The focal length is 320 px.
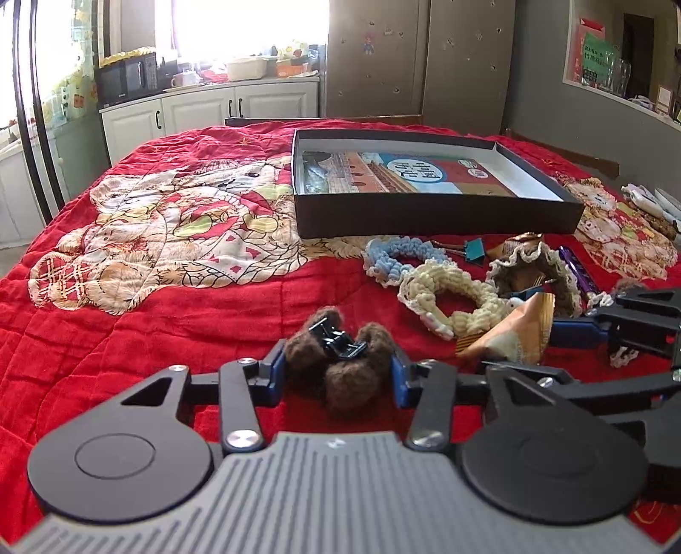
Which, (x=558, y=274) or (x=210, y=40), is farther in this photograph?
(x=210, y=40)

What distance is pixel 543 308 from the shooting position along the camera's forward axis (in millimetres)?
141

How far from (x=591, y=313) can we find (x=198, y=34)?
2435mm

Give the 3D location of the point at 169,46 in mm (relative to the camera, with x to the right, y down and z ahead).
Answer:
(-1141, -1524, 1521)

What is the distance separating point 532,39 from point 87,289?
1.84 metres

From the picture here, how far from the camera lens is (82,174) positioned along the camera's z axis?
1.50 metres

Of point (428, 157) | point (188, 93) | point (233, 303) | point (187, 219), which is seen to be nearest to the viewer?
point (233, 303)

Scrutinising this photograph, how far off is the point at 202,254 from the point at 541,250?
0.26 metres

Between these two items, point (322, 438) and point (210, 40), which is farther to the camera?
point (210, 40)

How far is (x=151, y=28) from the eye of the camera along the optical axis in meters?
1.40

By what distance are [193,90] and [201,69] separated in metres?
0.29

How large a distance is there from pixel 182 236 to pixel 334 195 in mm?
143

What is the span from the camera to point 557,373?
11.1 cm

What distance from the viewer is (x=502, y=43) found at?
3.633 feet

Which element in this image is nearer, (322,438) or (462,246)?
(322,438)

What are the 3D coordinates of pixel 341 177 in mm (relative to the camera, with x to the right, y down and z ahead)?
(5, -109, 360)

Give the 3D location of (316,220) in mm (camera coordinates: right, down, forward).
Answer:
(-17, -41, 258)

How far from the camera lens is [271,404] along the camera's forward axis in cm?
10.3

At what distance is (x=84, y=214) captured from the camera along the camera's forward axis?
0.947 feet

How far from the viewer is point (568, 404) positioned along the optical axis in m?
0.06

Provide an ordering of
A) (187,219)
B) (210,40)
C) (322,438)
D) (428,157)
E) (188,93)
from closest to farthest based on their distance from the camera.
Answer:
(322,438), (187,219), (428,157), (188,93), (210,40)

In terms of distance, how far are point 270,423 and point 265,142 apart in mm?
446

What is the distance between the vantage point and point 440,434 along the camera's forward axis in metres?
0.06
